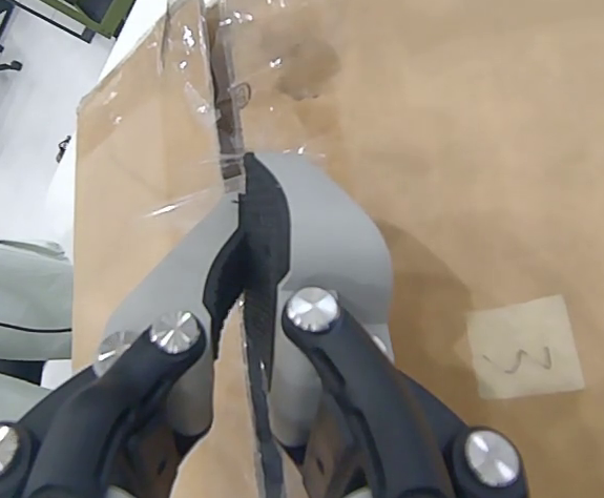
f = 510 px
Query: depth of pixel (401, 58)
Result: About 13.5 cm from the camera.
Query: Camera-to-pixel (35, 165) range?
Result: 205.5 cm, roughly.
Query: how far pixel (225, 267) from pixel (245, 58)
Result: The distance is about 9.9 cm.
Query: Tell me the distance between the camera and pixel (245, 58).
Result: Estimated at 17.0 cm.
Query: Can you tell if pixel (550, 161) is closer to the camera than pixel (36, 150)?
Result: yes
Query: For this image, determine the depth of pixel (225, 267).
Result: That's 10.1 cm.
